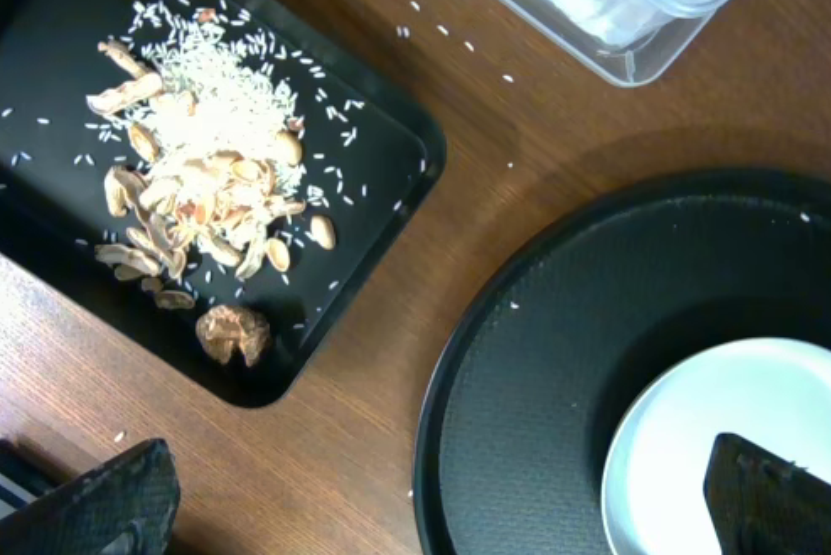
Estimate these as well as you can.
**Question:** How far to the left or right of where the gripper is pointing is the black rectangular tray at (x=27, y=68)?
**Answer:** 23.6 cm to the left

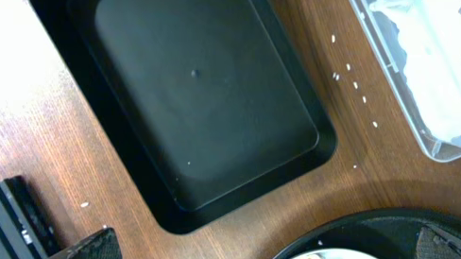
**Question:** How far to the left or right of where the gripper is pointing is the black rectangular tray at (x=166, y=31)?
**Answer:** 10.5 cm to the left

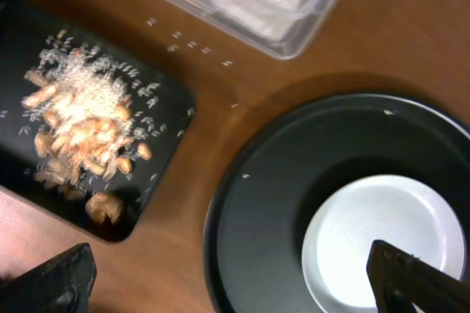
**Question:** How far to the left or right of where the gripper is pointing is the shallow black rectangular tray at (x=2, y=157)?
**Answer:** 27.1 cm to the left

